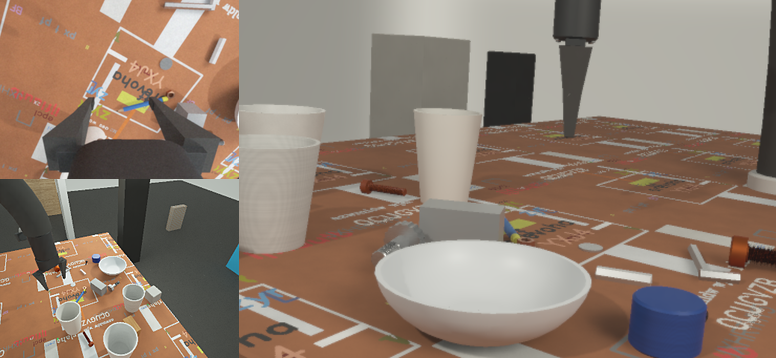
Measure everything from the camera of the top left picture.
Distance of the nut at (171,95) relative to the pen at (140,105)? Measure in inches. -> roughly 2.2 in
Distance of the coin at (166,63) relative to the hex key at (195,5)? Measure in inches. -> roughly 3.5 in
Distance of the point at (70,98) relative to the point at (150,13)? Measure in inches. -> roughly 7.5 in
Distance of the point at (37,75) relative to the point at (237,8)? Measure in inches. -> roughly 12.8 in
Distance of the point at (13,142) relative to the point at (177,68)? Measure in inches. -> roughly 13.5 in
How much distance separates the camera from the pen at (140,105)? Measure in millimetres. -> 256 mm.
